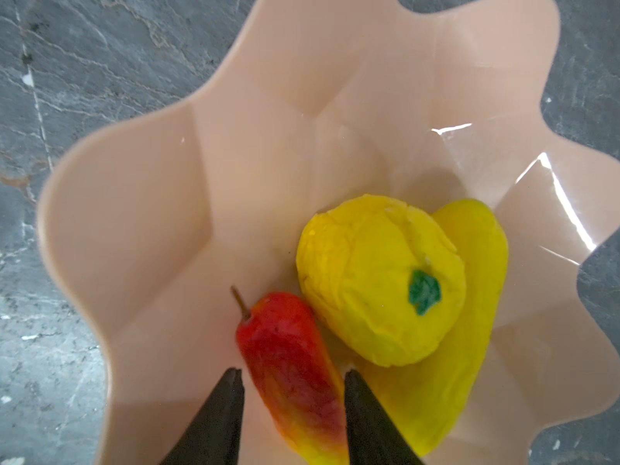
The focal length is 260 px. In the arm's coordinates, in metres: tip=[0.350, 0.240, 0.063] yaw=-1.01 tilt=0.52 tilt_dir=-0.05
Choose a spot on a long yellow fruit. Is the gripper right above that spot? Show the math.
Long yellow fruit: pixel (422, 393)
Where the gripper would land: (290, 371)
Error right in the image ≈ 0.056 m
Error up in the image ≈ -0.015 m
Image right, in the arm's axes = (cos(yaw), sin(yaw)) = (cos(-1.01), sin(-1.01)) = (0.532, -0.847)
Image up, in the arm's axes = (-sin(yaw), cos(yaw)) = (0.847, 0.532)
Move = error right * image right + error up * image up = 0.056 * (0.532, -0.847) + (-0.015) * (0.847, 0.532) = (0.017, -0.055) m
Target = tip + move = (0.350, 0.240) + (0.017, -0.055) = (0.367, 0.185) m
Length of the move = sqrt(0.017^2 + (-0.055)^2) = 0.058 m
Lined up (within 0.02 m)? 0.058 >= 0.02, so no
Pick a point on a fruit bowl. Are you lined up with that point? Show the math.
Fruit bowl: pixel (354, 97)
Where the gripper would land: (290, 371)
Error right in the image ≈ 0.034 m
Error up in the image ≈ 0.104 m
Image right, in the arm's axes = (cos(yaw), sin(yaw)) = (cos(-1.01), sin(-1.01)) = (0.532, -0.847)
Image up, in the arm's axes = (-sin(yaw), cos(yaw)) = (0.847, 0.532)
Move = error right * image right + error up * image up = 0.034 * (0.532, -0.847) + 0.104 * (0.847, 0.532) = (0.106, 0.027) m
Target = tip + move = (0.350, 0.240) + (0.106, 0.027) = (0.456, 0.267) m
Length of the move = sqrt(0.106^2 + 0.027^2) = 0.109 m
Lined up (within 0.02 m)? 0.109 >= 0.02, so no
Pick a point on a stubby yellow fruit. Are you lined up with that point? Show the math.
Stubby yellow fruit: pixel (380, 268)
Where the gripper would land: (290, 371)
Error right in the image ≈ 0.031 m
Error up in the image ≈ 0.037 m
Image right, in the arm's axes = (cos(yaw), sin(yaw)) = (cos(-1.01), sin(-1.01)) = (0.532, -0.847)
Image up, in the arm's axes = (-sin(yaw), cos(yaw)) = (0.847, 0.532)
Move = error right * image right + error up * image up = 0.031 * (0.532, -0.847) + 0.037 * (0.847, 0.532) = (0.048, -0.007) m
Target = tip + move = (0.350, 0.240) + (0.048, -0.007) = (0.398, 0.233) m
Length of the move = sqrt(0.048^2 + (-0.007)^2) = 0.049 m
Lined up (within 0.02 m)? 0.049 >= 0.02, so no
